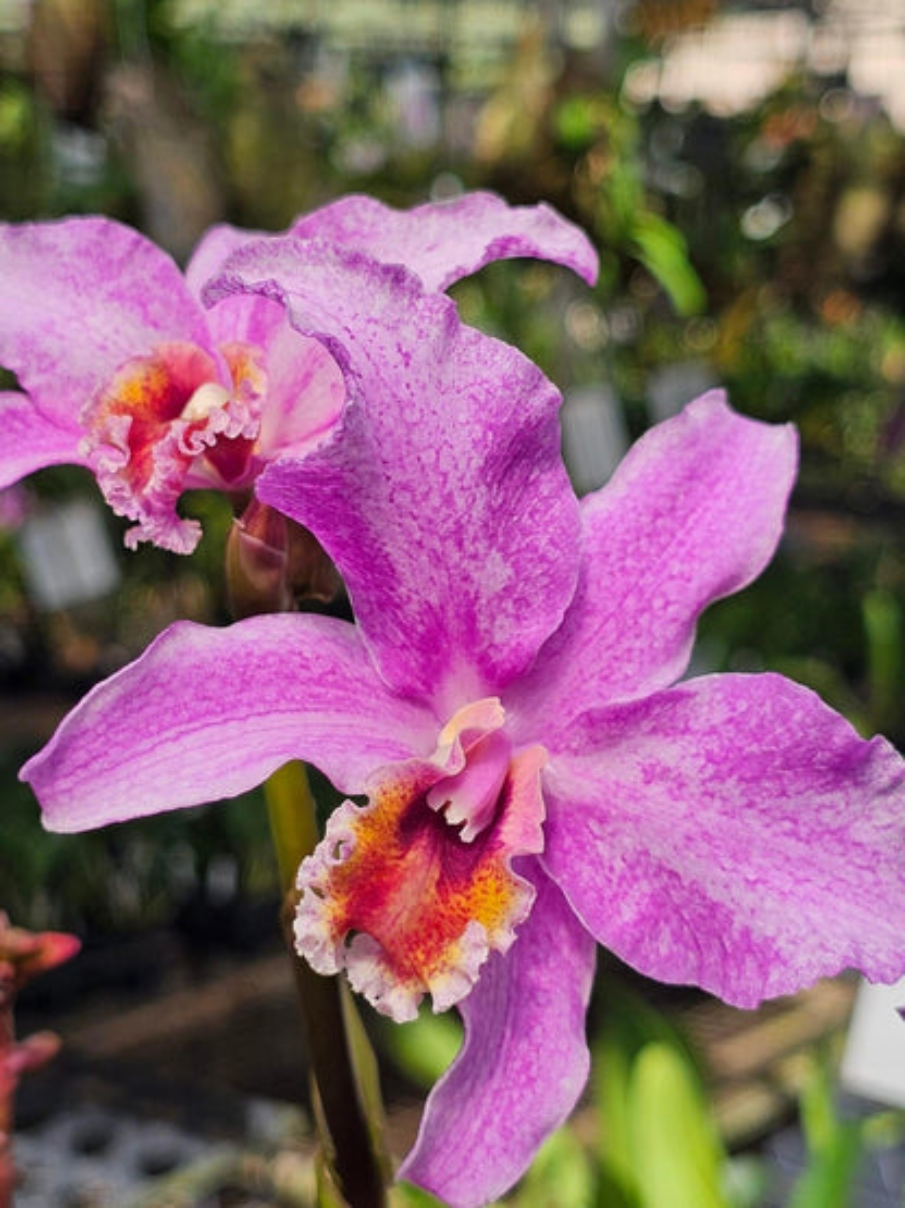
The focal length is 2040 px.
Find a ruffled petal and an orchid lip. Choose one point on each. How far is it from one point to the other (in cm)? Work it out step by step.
Ruffled petal: pixel (427, 475), depth ~ 29.5 cm
Orchid lip: pixel (427, 869), depth ~ 30.2 cm
Difference across the image ~ 5.8 cm
Depth difference = 30.2 - 29.5 = 0.7 cm
Straight-line distance = sqrt(difference across the image**2 + depth difference**2) = sqrt(5.8**2 + 0.7**2) = 5.8 cm
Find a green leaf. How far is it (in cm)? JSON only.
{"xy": [668, 262], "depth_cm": 88.5}
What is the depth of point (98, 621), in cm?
114.6
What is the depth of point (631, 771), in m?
0.303
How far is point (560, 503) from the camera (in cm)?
29.9
